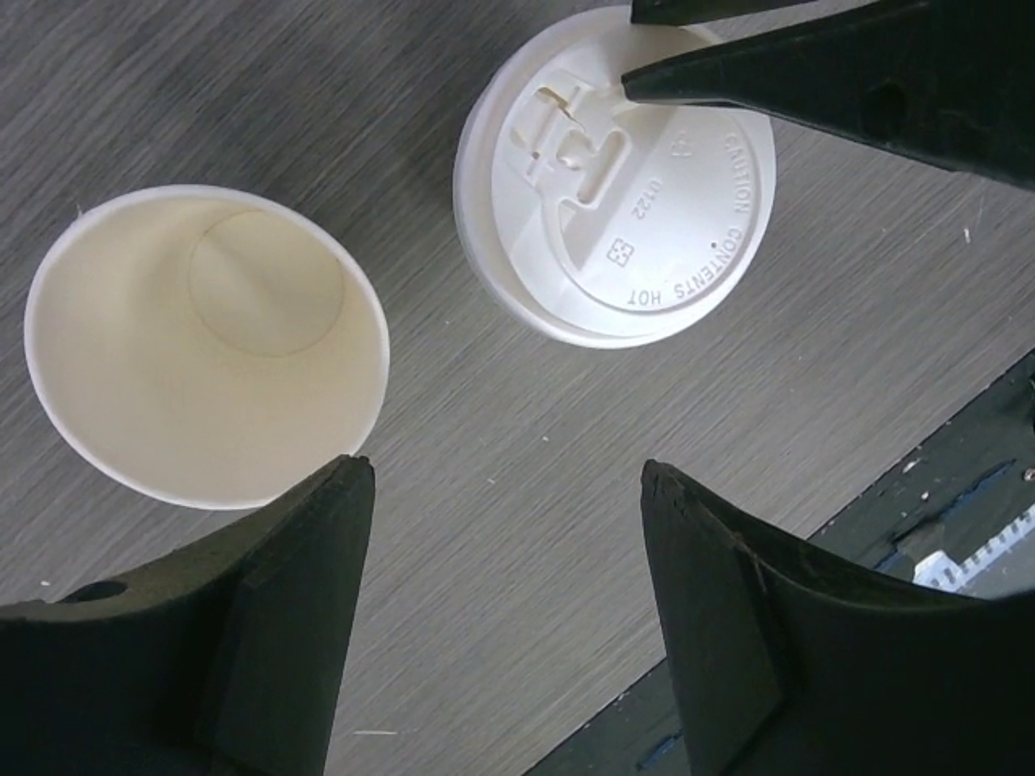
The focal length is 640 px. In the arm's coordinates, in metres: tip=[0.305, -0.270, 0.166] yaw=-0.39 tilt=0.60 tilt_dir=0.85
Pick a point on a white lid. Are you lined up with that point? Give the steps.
White lid: at (612, 217)
Going straight down, the gripper lands at: (435, 331)
Gap right in the image ~ 0.035 m
Gap up in the image ~ 0.055 m
Image right, in the arm's axes = (cos(yaw), sin(yaw)) = (cos(-0.39), sin(-0.39)) = (0.925, -0.380)
Image up, in the arm's axes = (-sin(yaw), cos(yaw)) = (0.380, 0.925)
Move = gap right * image right + gap up * image up = 0.035 * (0.925, -0.380) + 0.055 * (0.380, 0.925) = (0.053, 0.038) m
New position = tip + move = (0.305, -0.270) + (0.053, 0.038) = (0.358, -0.232) m
Distance to move = sqrt(0.053**2 + 0.038**2) = 0.065 m
Lined up (within 0.02 m)? 0.065 >= 0.02, so no
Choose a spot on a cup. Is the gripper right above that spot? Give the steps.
Cup: at (206, 335)
Going straight down, the gripper lands at: (435, 331)
Gap right in the image ~ -0.093 m
Gap up in the image ~ 0.006 m
Image right, in the arm's axes = (cos(yaw), sin(yaw)) = (cos(-0.39), sin(-0.39)) = (0.925, -0.380)
Image up, in the arm's axes = (-sin(yaw), cos(yaw)) = (0.380, 0.925)
Move = gap right * image right + gap up * image up = -0.093 * (0.925, -0.380) + 0.006 * (0.380, 0.925) = (-0.084, 0.041) m
New position = tip + move = (0.305, -0.270) + (-0.084, 0.041) = (0.221, -0.229) m
Distance to move = sqrt((-0.084)**2 + 0.041**2) = 0.093 m
Lined up (within 0.02 m)? 0.093 >= 0.02, so no
